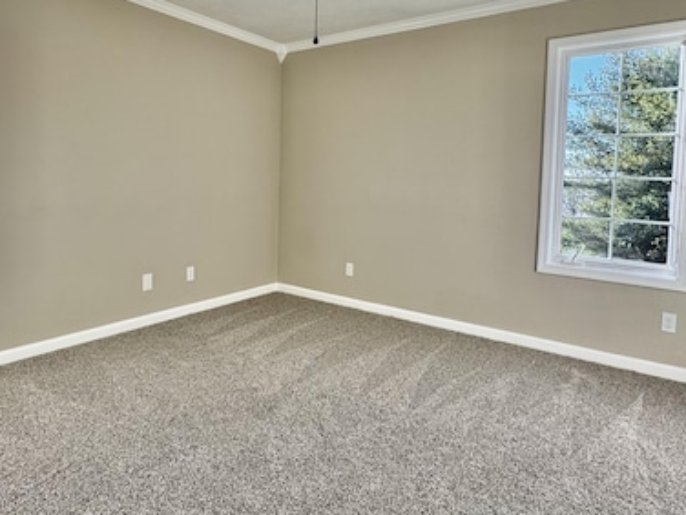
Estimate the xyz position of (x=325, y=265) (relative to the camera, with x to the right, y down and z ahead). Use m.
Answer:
(-0.19, 0.05, 4.68)

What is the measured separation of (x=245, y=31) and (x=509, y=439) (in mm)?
3720

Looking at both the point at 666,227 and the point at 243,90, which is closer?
the point at 666,227

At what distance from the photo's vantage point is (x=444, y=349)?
3.61 meters

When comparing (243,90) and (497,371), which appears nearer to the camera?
(497,371)

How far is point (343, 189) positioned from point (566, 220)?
6.01 feet

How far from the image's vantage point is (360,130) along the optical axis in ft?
14.1

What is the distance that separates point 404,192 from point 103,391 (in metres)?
2.69

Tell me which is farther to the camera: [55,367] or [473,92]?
[473,92]

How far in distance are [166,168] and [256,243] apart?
1.26m

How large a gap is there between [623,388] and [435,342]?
3.79 ft

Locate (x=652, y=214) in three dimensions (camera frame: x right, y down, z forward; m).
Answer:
(1.97, -0.31, 3.32)

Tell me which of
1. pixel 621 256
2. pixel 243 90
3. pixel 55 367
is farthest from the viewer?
pixel 243 90

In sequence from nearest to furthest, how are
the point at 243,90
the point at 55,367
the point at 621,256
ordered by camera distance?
the point at 55,367
the point at 621,256
the point at 243,90

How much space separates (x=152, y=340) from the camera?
3473 millimetres

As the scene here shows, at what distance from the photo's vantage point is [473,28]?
364 cm

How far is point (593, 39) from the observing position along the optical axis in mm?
3241

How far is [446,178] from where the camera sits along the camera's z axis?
12.9 ft

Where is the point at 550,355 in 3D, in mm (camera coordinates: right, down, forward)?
(1406, 641, 3619)

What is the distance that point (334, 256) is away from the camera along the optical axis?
15.1ft

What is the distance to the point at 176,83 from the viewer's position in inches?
145

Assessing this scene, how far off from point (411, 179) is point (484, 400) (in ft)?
6.21

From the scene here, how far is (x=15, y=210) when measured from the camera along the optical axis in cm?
285
